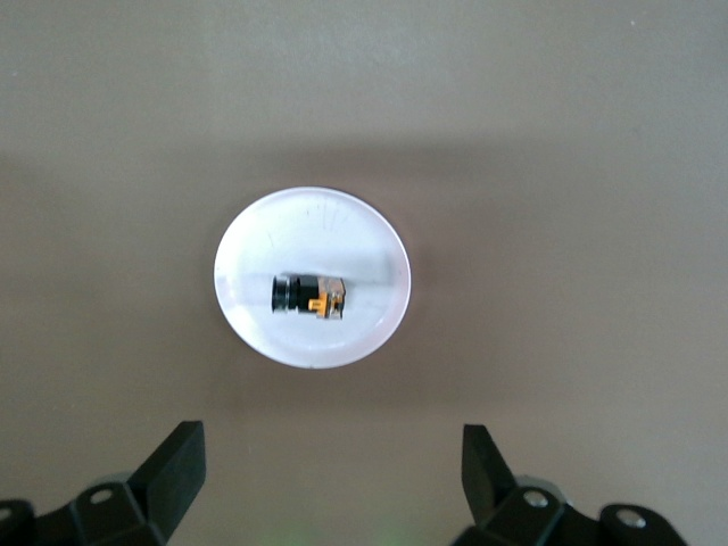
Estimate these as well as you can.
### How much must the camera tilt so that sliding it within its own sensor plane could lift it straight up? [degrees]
68°

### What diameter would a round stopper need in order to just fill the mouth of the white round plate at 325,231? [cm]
17.5 cm

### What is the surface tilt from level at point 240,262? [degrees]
16°

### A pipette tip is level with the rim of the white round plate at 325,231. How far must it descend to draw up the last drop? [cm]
1.4 cm

